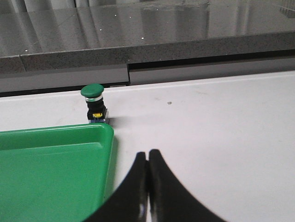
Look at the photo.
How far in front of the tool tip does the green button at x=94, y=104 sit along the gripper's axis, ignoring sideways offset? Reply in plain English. 25.7 cm more.
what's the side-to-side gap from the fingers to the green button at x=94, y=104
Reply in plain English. That's 9.1 cm to the left.
